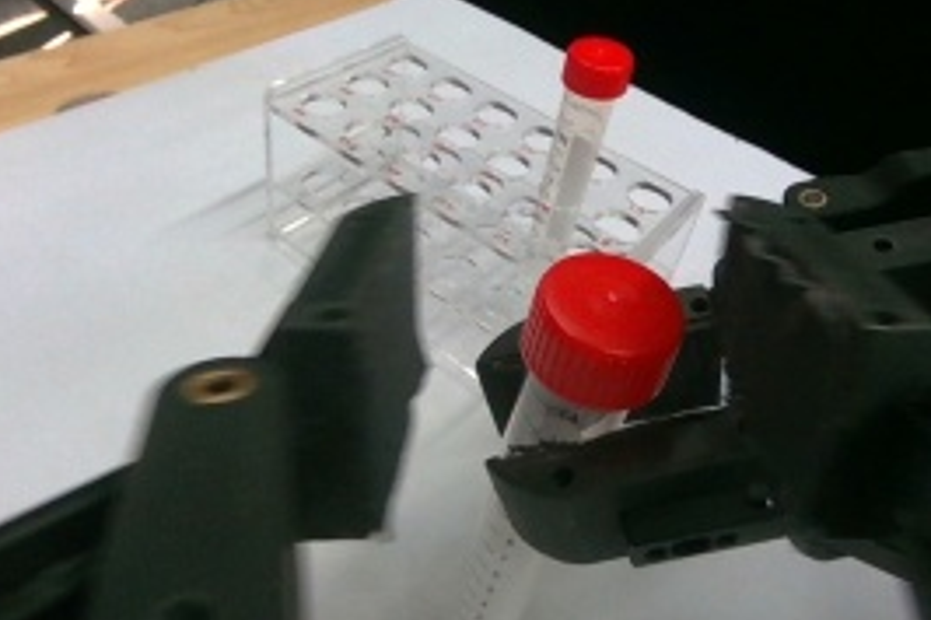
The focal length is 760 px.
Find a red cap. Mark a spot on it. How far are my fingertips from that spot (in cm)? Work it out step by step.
Where the fingertips would meet: at (565, 283), depth ~ 11.4 cm
Red cap: at (607, 324), depth ~ 10.0 cm
Ahead = object depth - fingertip depth = 10.0 - 11.4 = -1.4 cm
Right of the fingertips ~ 0.4 cm
Down from the fingertips ~ 0.4 cm
Total distance = sqrt(ahead**2 + right**2 + down**2) = sqrt((-1.4)**2 + 0.4**2 + 0.4**2) = 1.5 cm
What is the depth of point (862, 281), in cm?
8.3
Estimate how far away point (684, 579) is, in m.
0.244
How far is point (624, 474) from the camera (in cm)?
10.8
